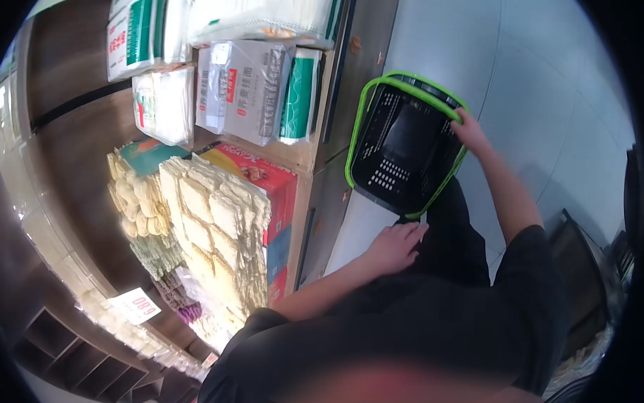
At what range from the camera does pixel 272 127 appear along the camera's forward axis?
0.46 meters

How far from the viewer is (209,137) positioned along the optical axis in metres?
0.70

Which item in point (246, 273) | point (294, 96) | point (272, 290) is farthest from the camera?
point (272, 290)

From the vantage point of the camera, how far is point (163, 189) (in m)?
0.55

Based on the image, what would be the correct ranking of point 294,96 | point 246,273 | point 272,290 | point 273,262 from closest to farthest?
point 294,96 < point 246,273 < point 273,262 < point 272,290

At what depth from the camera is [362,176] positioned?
0.93m

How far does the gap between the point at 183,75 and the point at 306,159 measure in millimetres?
455

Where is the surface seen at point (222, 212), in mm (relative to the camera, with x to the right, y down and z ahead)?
(-245, 27, 498)

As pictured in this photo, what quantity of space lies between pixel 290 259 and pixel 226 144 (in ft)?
1.73

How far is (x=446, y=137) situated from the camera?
3.004 ft

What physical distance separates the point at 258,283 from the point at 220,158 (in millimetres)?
474

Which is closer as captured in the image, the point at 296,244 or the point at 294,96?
the point at 294,96

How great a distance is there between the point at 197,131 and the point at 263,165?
0.907 ft

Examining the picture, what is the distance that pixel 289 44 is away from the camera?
35.8cm

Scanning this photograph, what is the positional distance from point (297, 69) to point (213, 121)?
0.26 m

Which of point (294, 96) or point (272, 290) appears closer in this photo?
point (294, 96)

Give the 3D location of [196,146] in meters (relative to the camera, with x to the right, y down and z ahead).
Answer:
(-0.427, -0.189, 0.644)

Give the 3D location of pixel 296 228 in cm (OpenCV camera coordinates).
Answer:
(-9.3, 9.9, 78.6)

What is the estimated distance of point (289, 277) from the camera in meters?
0.95

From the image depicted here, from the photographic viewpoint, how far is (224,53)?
1.310 feet

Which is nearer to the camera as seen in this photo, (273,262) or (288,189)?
(288,189)

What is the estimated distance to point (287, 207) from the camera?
2.315ft

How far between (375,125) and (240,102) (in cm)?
55.7
